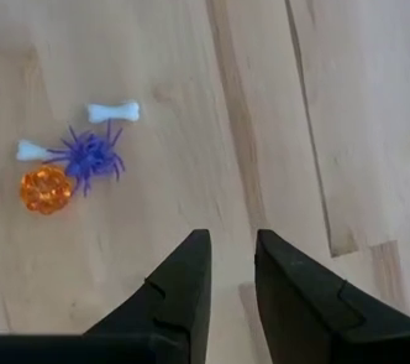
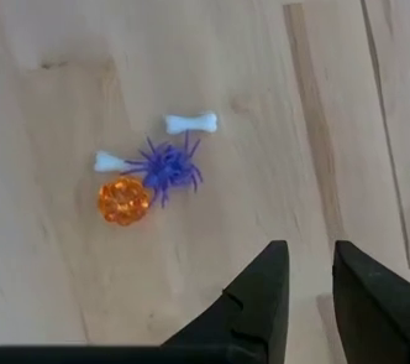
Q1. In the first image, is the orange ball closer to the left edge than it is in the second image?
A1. Yes

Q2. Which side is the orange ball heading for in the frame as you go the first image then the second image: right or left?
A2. Right

